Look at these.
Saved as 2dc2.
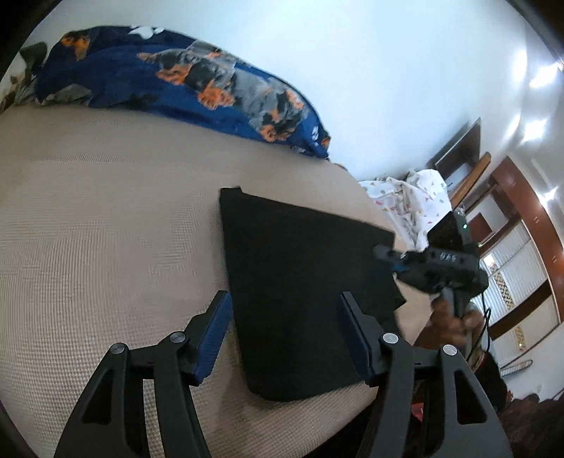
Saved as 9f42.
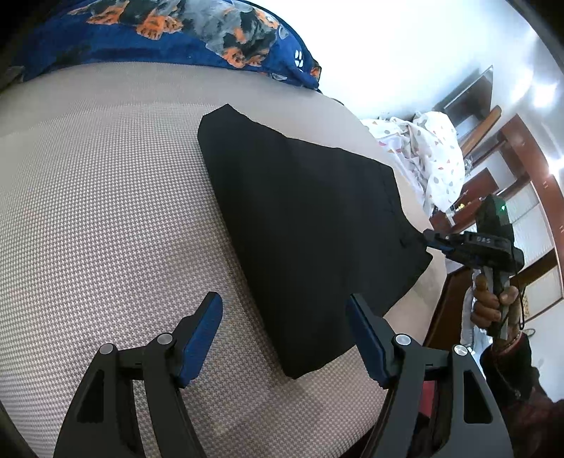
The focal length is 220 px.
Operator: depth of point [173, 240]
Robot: 140 millimeters.
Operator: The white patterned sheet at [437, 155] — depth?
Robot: 813 millimeters.
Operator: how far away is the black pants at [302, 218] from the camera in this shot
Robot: 179 millimeters.
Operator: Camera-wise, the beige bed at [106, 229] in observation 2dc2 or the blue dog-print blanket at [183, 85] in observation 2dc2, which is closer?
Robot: The beige bed.
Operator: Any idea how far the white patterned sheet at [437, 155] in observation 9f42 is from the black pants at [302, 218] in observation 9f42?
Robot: 1056 millimeters.
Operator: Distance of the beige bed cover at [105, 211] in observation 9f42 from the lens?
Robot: 117 millimeters.
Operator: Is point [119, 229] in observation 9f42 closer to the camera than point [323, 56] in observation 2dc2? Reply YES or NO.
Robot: YES.
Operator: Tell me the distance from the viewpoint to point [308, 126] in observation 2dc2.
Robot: 557 millimeters.
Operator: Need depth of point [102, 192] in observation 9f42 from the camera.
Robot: 120 millimeters.
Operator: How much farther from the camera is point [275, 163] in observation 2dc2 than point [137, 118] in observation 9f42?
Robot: 314 millimeters.
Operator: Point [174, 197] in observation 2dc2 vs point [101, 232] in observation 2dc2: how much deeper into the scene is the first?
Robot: 88 millimeters.
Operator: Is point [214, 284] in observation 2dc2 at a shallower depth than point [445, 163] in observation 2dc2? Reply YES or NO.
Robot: YES.
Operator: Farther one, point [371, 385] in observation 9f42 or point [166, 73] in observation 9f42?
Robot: Point [166, 73] in observation 9f42.
